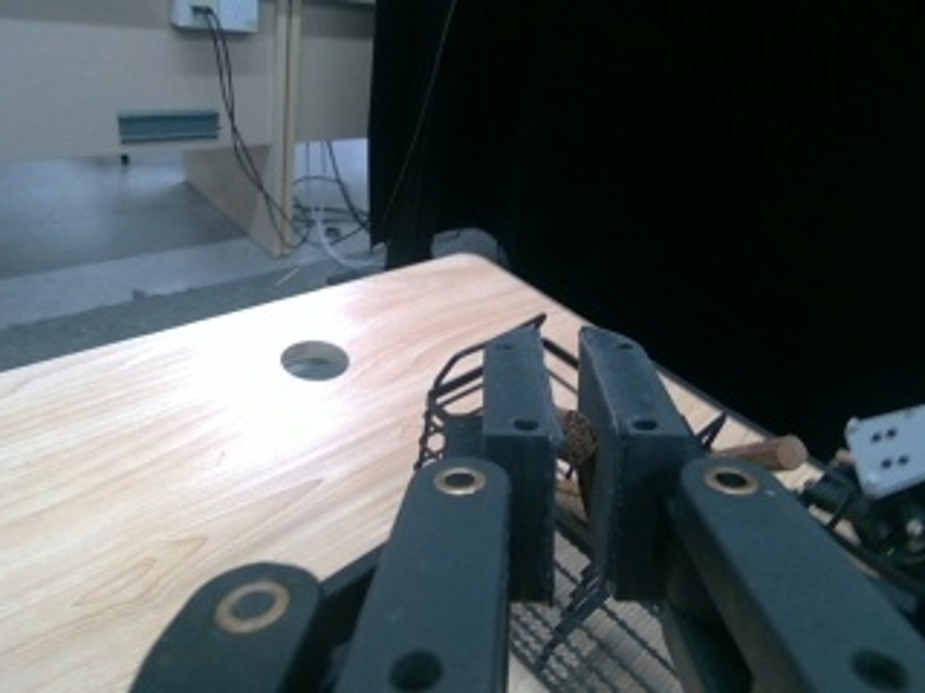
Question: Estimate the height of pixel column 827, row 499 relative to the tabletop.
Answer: 0.058 m.

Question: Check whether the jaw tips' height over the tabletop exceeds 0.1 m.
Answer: Yes.

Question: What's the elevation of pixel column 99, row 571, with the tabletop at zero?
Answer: 0.000 m.

